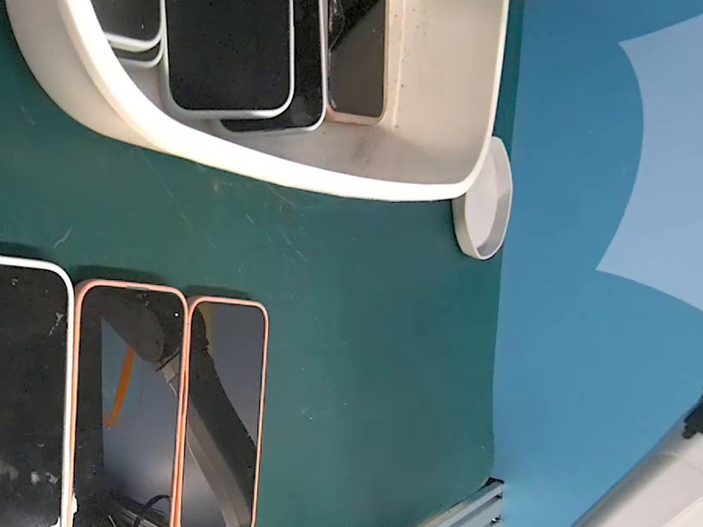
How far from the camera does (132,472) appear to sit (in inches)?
11.05

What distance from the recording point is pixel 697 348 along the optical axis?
695mm

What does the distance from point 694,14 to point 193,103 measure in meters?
0.565

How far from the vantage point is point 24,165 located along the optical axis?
0.767 ft

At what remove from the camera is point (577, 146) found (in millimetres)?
730

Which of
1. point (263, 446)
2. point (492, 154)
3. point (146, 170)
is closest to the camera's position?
point (146, 170)

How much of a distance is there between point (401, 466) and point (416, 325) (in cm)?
12.4

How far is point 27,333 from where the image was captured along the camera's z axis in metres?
0.228

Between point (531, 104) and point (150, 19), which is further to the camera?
point (531, 104)

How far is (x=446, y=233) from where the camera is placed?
23.79 inches

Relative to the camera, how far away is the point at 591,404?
730 mm

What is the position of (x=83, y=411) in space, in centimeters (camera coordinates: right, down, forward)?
(-12.9, 6.7, 25.4)

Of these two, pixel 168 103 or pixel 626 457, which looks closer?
pixel 168 103

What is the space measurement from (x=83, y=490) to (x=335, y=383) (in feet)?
0.776

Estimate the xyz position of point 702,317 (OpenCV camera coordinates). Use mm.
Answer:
(322, 59, 694)

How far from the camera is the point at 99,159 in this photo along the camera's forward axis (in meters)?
0.269

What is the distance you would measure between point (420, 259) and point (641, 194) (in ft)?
0.871

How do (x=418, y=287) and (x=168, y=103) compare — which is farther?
(x=418, y=287)

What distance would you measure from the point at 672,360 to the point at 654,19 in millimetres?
310

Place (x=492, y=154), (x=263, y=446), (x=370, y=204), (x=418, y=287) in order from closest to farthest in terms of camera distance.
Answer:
1. (x=263, y=446)
2. (x=370, y=204)
3. (x=418, y=287)
4. (x=492, y=154)

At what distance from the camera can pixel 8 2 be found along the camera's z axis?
21.8cm

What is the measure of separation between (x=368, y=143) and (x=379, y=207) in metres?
0.071

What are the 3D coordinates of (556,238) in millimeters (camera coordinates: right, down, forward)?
(206, -18, 738)
